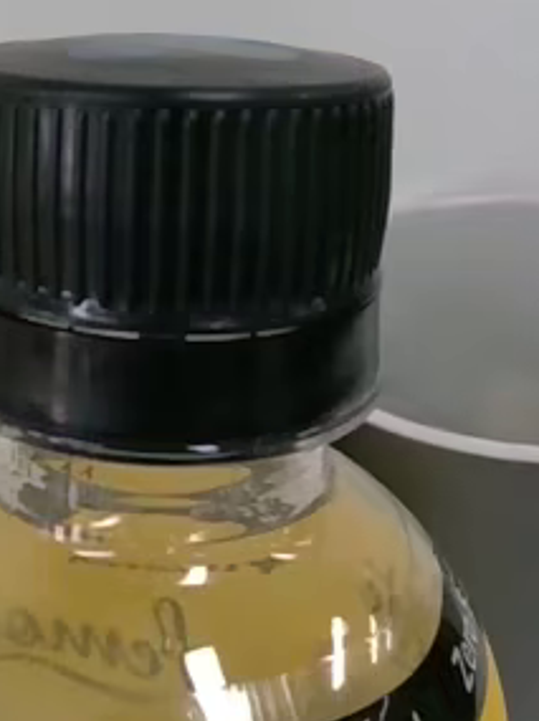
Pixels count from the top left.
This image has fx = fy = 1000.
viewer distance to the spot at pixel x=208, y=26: 40 centimetres
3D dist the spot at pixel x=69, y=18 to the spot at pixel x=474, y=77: 20 centimetres
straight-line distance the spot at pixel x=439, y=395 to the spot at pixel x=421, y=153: 13 centimetres
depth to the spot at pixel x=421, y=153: 48 centimetres
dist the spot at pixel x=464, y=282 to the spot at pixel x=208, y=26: 19 centimetres
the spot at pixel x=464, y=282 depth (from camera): 51 centimetres
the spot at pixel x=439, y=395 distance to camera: 53 centimetres
